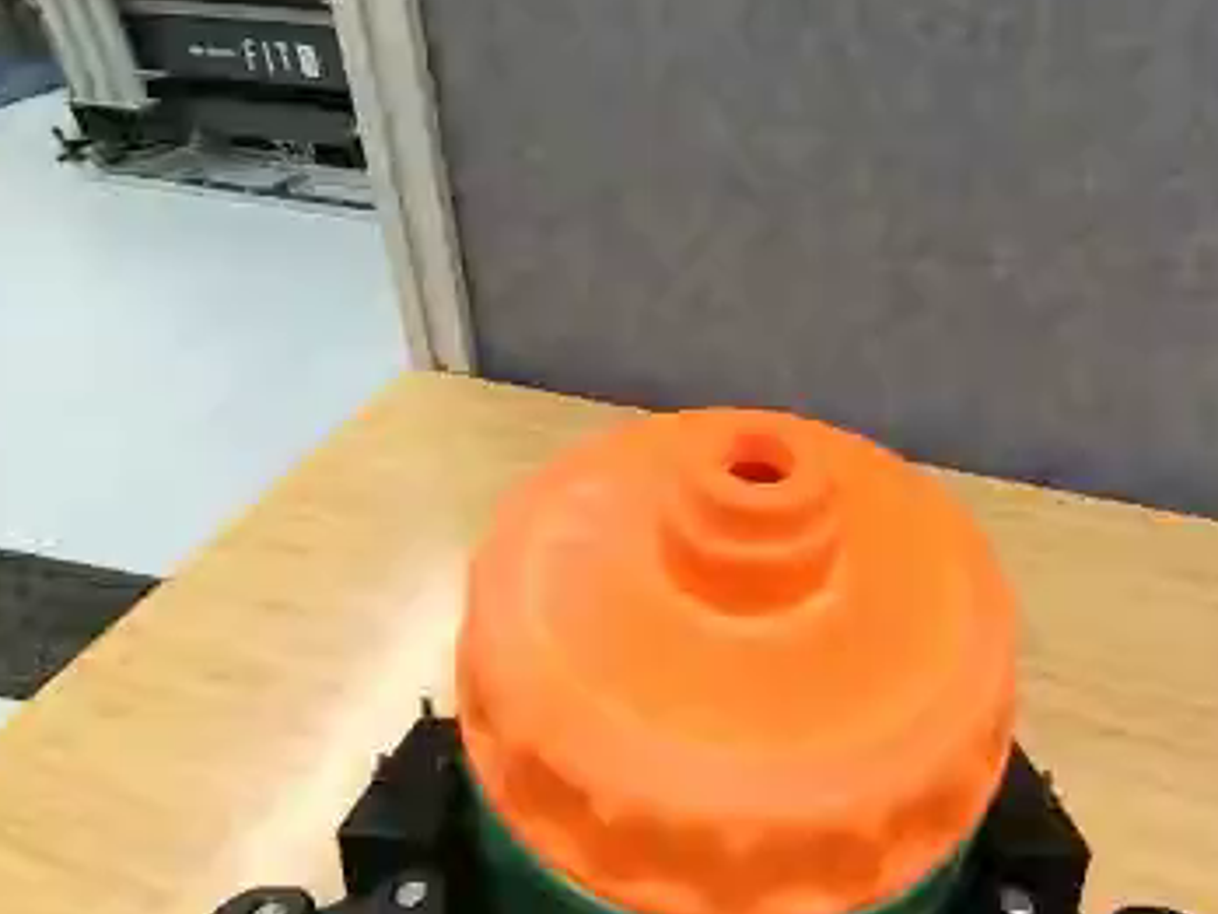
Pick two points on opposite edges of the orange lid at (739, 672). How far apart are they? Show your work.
Real size ≈ 6.4 cm
Edge pixels: (460, 672), (1013, 672)
Size in pixels = 1013 - 460 = 553 px
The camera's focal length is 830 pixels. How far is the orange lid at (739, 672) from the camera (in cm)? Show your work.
Depth = focal length × real size / size in pixels = 830 × 6.4 / 553 = 9.6 cm
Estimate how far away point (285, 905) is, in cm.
12.0
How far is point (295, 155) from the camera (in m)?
2.888
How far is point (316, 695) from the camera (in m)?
0.369
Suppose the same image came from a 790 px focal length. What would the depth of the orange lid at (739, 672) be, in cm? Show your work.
Depth = focal length × real size / size in pixels = 790 × 6.4 / 553 = 9.1 cm
